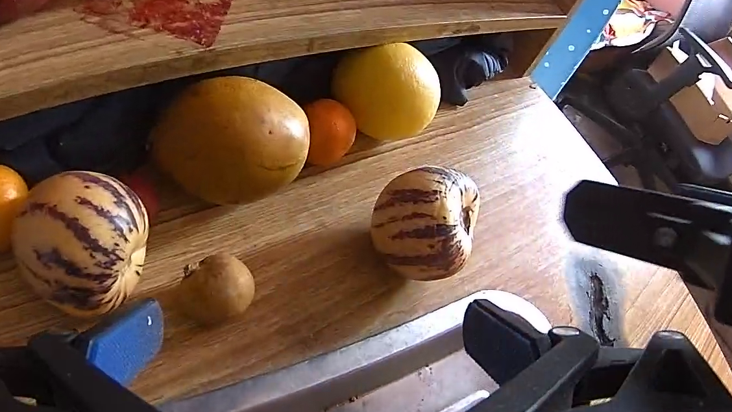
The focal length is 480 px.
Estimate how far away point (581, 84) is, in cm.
165.7
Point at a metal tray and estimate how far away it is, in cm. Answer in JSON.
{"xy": [342, 376], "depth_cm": 17.6}
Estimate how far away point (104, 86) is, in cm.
16.5
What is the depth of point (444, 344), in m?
0.201
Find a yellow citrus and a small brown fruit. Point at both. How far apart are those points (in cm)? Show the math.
Yellow citrus: pixel (387, 90), depth ≈ 23.7 cm
Small brown fruit: pixel (219, 288), depth ≈ 17.4 cm
Difference across the image ≈ 11.2 cm
Depth difference = 23.7 - 17.4 = 6.3 cm
Distance = √(difference across the image² + depth difference²) = √(11.2² + 6.3²) = 12.9 cm
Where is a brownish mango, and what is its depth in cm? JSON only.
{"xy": [231, 139], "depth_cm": 18.9}
